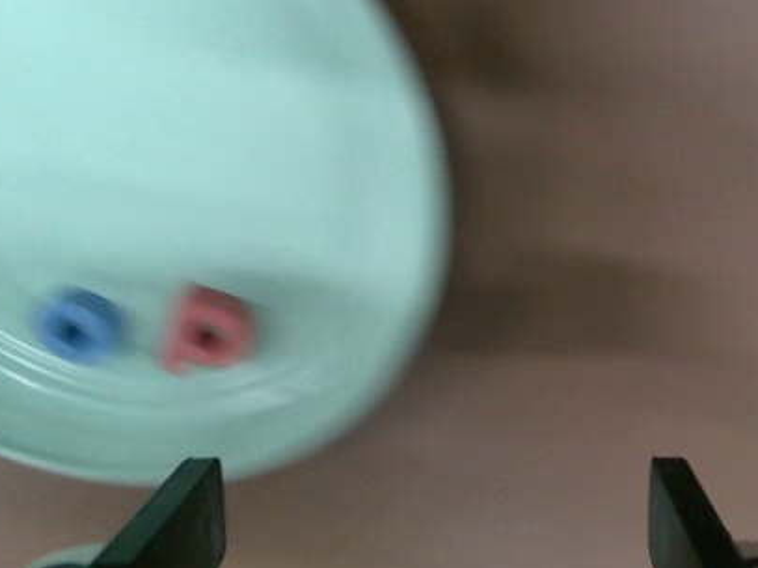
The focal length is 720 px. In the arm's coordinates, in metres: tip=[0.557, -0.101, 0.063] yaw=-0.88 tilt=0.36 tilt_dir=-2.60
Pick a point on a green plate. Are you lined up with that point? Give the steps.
Green plate: at (107, 62)
Where the gripper would land: (462, 303)
Offset right in the image ≈ -0.096 m
Offset up in the image ≈ 0.078 m
Image right, in the arm's axes = (cos(yaw), sin(yaw)) = (cos(-0.88), sin(-0.88)) = (0.637, -0.771)
Image up, in the arm's axes = (-sin(yaw), cos(yaw)) = (0.771, 0.637)
Move = offset right × image right + offset up × image up = -0.096 × (0.637, -0.771) + 0.078 × (0.771, 0.637) = (-0.001, 0.124) m
Goal = tip + move = (0.557, -0.101) + (-0.001, 0.124) = (0.556, 0.023) m
Distance to move = √((-0.001)² + 0.124²) = 0.124 m
Lined up (within 0.02 m)? 0.124 ≥ 0.02, so no
